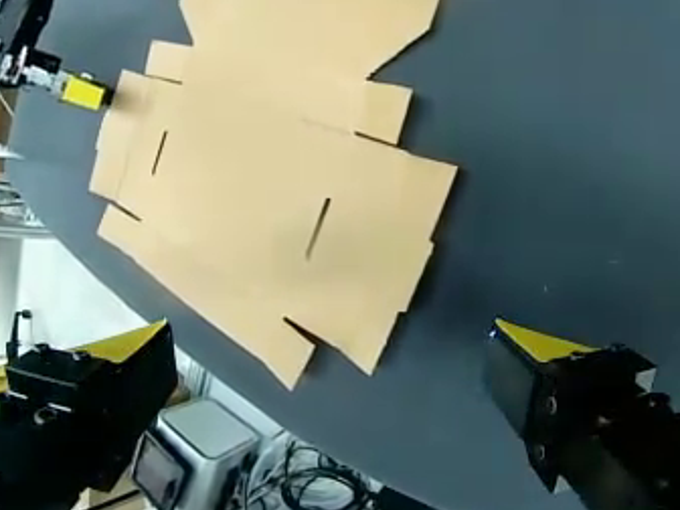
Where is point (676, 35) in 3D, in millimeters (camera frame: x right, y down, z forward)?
(213, -124, 176)

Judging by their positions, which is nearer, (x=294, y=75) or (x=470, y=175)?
(x=470, y=175)

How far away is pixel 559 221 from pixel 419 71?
0.13 metres

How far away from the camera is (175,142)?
36.5 cm

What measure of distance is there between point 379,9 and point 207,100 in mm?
171

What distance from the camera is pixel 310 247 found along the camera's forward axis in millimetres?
299

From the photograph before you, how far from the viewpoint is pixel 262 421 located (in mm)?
1160

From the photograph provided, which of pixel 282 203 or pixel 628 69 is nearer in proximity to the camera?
pixel 628 69

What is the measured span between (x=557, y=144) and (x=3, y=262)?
341.0 cm

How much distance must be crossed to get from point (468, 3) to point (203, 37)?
24.4 cm

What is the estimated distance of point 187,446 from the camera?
1004 millimetres

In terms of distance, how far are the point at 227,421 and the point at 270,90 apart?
3.569 ft

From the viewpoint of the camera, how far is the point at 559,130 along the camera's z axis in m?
0.22

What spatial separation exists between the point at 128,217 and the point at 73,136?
185mm

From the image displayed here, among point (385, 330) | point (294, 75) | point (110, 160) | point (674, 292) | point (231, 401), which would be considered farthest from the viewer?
point (231, 401)

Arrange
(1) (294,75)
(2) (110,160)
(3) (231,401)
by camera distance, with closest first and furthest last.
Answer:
(1) (294,75) < (2) (110,160) < (3) (231,401)

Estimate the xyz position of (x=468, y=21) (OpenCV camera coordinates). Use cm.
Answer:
(8.6, -15.1, 24.1)

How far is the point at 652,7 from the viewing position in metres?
0.18

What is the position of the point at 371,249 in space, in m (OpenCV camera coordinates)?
(0.020, -0.003, 0.274)

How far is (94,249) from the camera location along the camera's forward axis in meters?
0.44

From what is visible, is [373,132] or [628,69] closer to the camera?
[628,69]

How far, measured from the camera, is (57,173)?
0.49m

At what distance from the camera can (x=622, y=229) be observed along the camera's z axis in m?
0.21
